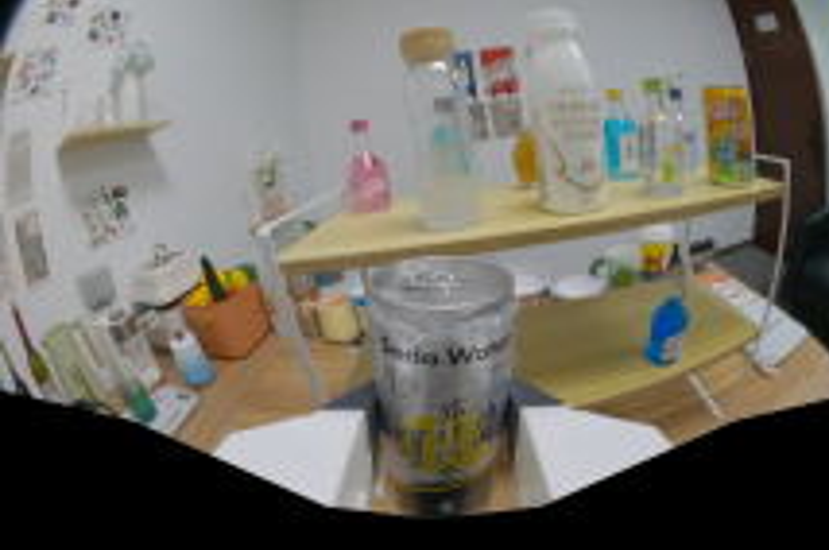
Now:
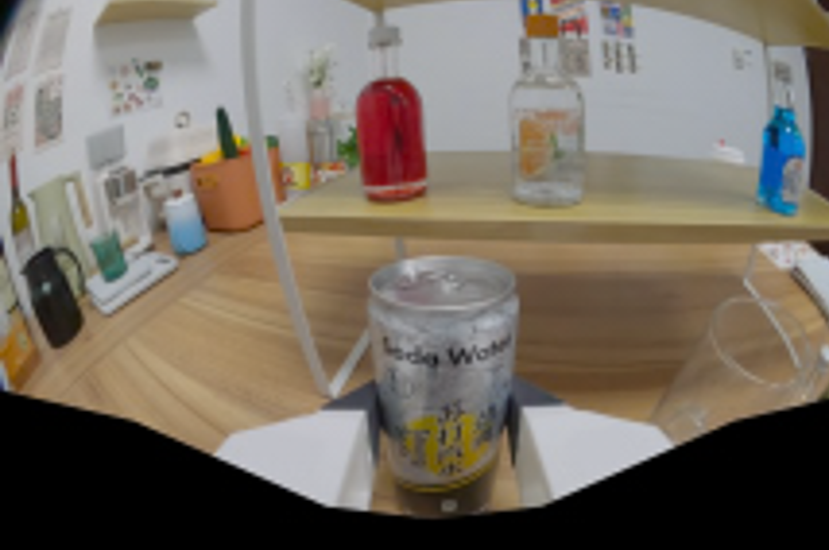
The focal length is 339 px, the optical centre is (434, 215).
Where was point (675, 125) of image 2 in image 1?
hidden
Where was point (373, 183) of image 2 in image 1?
hidden
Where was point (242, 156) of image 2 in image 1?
[230, 297]
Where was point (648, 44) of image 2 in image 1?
hidden
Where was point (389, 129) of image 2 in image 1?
hidden
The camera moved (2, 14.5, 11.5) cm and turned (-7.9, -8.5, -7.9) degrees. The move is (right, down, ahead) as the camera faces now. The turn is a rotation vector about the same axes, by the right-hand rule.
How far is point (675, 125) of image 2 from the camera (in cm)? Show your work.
Same point in image 1: hidden, so can't triangulate
Estimated depth ≈ 160.6 cm
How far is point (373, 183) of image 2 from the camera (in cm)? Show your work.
Same point in image 1: hidden, so can't triangulate
Estimated depth ≈ 18.7 cm
